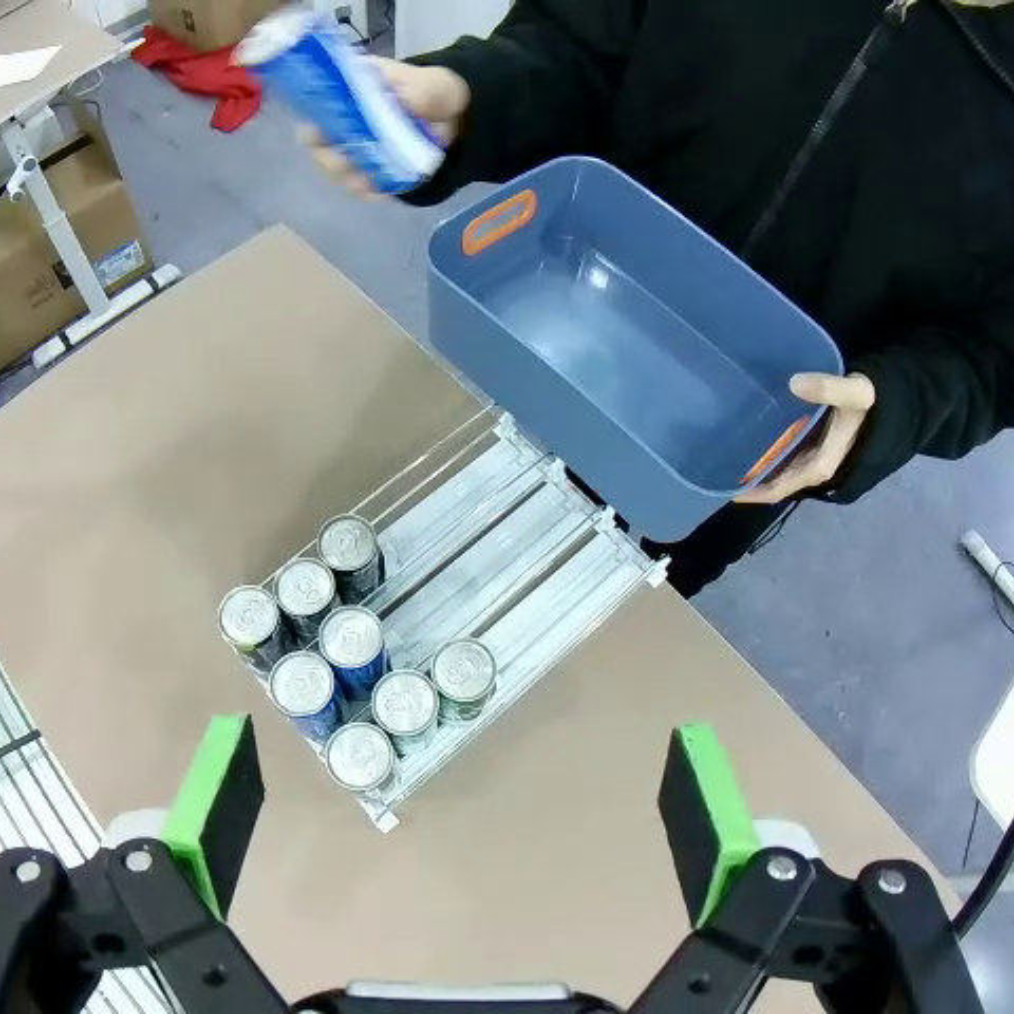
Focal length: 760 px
How far is the cans from where the picture was taken?
Answer: About 58.8 cm.
Is one of the cans's width under 2 cm? (Y/N)
Answer: N.
